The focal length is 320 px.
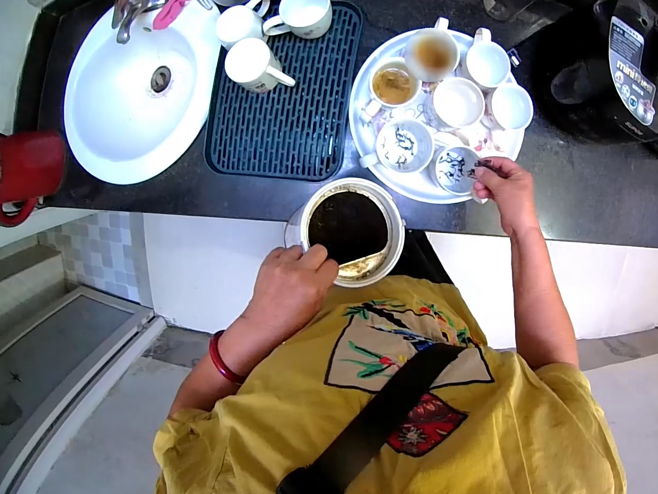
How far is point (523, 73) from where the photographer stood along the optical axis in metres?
0.454

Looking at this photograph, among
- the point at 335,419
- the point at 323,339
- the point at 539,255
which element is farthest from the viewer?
the point at 539,255

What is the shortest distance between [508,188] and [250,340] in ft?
1.212

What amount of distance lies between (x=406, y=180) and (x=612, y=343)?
157.5 cm

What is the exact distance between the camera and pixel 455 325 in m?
0.353

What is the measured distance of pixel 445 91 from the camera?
419 mm

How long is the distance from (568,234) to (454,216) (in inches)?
10.44

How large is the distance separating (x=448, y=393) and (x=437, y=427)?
3.0 centimetres

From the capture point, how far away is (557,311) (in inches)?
13.17

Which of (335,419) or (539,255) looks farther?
(539,255)

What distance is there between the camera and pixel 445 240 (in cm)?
121.1

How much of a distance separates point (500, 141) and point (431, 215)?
0.184 m

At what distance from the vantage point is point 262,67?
41.5 centimetres

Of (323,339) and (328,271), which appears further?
(328,271)

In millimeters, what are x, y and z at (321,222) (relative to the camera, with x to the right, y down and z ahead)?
(-12, -37, 492)

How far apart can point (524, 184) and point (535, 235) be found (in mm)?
72

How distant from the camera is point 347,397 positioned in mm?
229

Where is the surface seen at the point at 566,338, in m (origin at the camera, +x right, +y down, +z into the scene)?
(0.299, 0.126, 0.322)

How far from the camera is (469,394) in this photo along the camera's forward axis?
8.17 inches

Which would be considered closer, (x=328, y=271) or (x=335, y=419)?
(x=335, y=419)

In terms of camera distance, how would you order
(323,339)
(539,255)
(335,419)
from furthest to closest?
(539,255) → (323,339) → (335,419)

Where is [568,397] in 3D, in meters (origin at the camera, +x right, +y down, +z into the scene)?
(0.200, 0.139, 0.202)

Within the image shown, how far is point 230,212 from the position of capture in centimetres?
57.6
